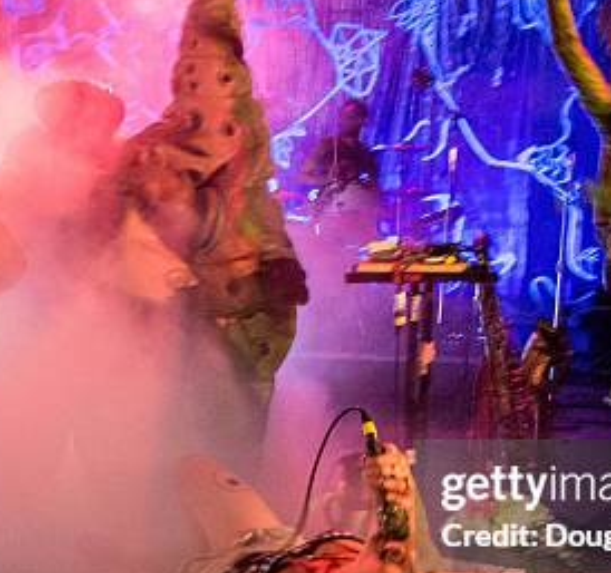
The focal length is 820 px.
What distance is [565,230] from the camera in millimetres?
8480

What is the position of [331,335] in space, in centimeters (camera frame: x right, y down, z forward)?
(27, 52, 868)

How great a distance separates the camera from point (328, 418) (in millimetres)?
6398

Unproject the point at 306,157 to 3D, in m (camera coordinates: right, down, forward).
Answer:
(0.01, -1.39, 8.86)

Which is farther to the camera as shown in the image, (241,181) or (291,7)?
(291,7)

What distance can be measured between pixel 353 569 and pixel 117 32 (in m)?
8.37

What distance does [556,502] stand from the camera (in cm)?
486

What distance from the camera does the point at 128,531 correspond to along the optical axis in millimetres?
3858

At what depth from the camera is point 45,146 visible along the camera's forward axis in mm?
4063

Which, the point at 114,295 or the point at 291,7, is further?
the point at 291,7

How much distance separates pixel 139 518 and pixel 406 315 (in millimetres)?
1618

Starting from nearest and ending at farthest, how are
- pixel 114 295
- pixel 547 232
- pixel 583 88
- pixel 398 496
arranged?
pixel 398 496 → pixel 583 88 → pixel 114 295 → pixel 547 232

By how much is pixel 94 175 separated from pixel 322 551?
8.10 ft

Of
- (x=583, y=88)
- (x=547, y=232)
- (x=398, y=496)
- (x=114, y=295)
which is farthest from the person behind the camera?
(x=547, y=232)

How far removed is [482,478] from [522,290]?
190 inches

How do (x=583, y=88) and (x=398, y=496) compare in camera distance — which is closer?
(x=398, y=496)

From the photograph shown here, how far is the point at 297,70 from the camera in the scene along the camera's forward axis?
8973 mm

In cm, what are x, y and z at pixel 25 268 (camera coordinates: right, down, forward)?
(-135, -8, 395)

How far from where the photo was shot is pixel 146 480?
4.00 m

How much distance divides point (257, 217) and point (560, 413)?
374cm

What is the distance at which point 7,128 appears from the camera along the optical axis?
4808mm

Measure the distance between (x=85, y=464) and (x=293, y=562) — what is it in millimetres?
2225

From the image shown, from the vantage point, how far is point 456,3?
28.3 feet
